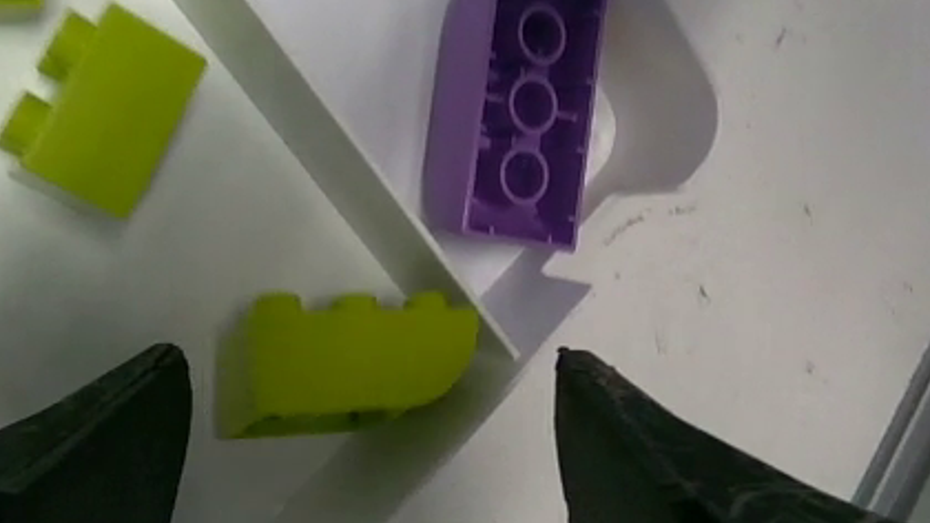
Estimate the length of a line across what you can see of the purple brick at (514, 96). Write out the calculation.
Physical span ≈ 3.7 cm
Edges: (436, 86), (592, 106)
Span in pixels = √((592 - 436)² + (106 - 86)²) = 157 px
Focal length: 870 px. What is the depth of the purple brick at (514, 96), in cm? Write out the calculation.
Distance from the camera = focal length · physical span / span in pixels = 870 · 3.7 / 157 = 20.5 cm
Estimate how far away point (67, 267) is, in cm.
17.3
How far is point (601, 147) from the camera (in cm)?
23.4
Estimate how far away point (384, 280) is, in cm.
20.7
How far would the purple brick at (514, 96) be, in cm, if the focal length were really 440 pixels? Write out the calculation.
Distance from the camera = focal length · physical span / span in pixels = 440 · 3.7 / 157 = 10.4 cm
